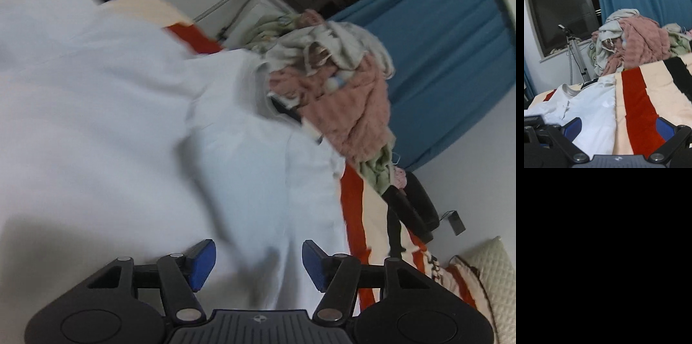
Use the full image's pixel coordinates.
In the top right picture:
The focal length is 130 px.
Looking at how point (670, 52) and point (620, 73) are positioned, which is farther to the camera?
point (670, 52)

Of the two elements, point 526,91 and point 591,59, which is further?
point 526,91

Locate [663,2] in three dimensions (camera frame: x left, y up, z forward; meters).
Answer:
(-0.701, 1.073, 1.372)

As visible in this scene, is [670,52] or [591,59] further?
[591,59]

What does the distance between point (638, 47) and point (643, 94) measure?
27.58 inches

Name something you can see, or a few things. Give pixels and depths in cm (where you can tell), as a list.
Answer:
- dark window [560, 13]
- striped blanket [652, 91]: 42.7 cm

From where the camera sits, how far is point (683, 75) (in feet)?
1.469

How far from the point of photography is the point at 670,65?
535 millimetres

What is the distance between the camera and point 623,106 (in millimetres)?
402

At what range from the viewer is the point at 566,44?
5.673 feet

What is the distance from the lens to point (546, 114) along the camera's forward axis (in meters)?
0.482

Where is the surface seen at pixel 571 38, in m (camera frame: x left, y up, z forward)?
(0.397, 0.485, 1.324)

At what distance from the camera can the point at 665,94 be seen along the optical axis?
39.4 cm

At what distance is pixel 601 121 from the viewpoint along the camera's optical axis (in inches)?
13.36

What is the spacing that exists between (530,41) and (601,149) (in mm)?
1947

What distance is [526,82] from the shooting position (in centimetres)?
170.9

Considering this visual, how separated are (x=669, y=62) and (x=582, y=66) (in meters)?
1.158

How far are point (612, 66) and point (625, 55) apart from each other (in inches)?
7.17
